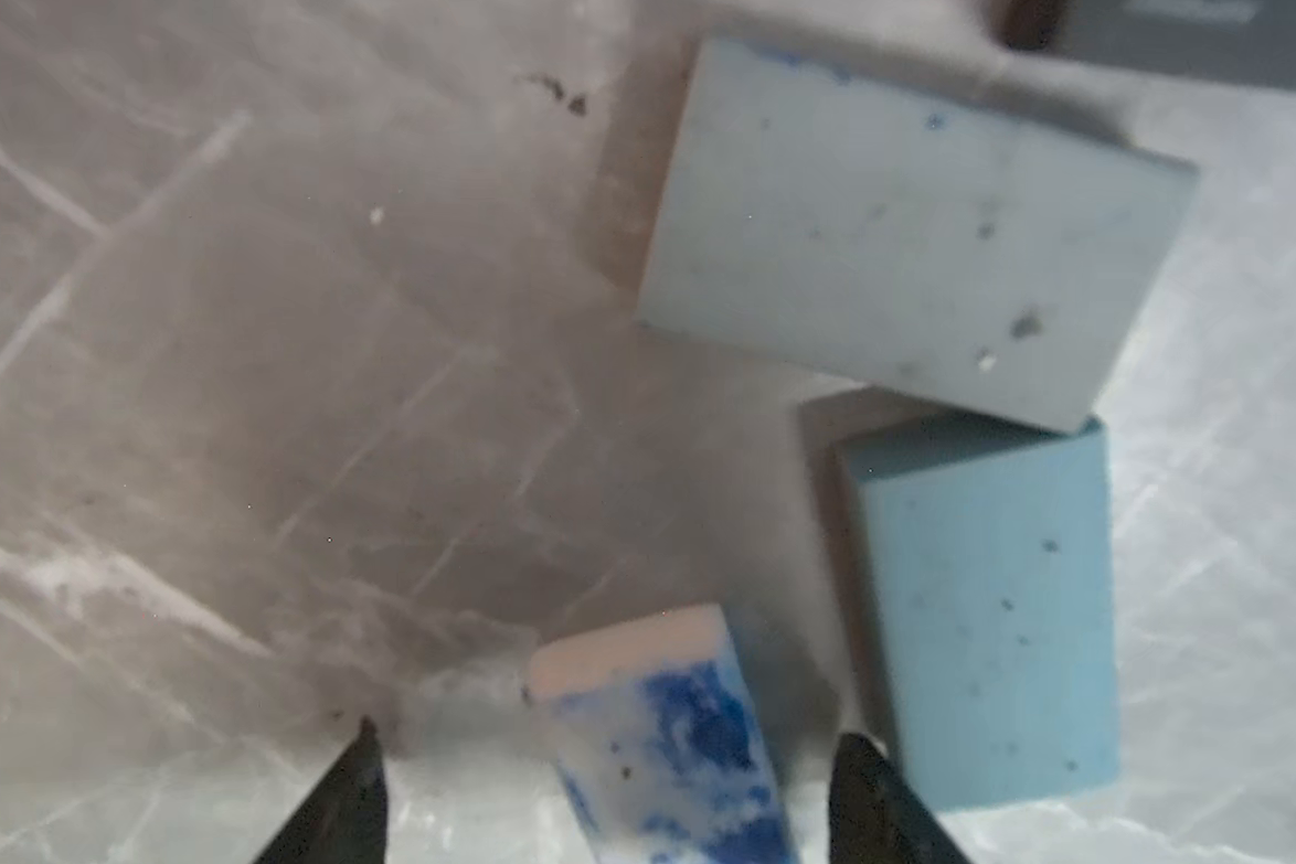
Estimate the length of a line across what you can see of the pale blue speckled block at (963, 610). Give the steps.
Actual size ≈ 2.6 cm
Opposite edges: (862, 625), (1112, 589)
Size in the image = √((1112 - 862)² + (625 - 589)²) = 253 px
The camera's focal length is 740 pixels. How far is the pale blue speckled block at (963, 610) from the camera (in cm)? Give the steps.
Depth = focal length · actual size / size in the image = 740 · 2.6 / 253 = 7.6 cm
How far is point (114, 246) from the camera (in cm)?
7.9
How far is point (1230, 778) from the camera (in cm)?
9.8
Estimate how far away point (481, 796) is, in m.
0.10
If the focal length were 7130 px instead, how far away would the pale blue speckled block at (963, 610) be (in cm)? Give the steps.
Depth = focal length · actual size / size in the image = 7130 · 2.6 / 253 = 73.3 cm
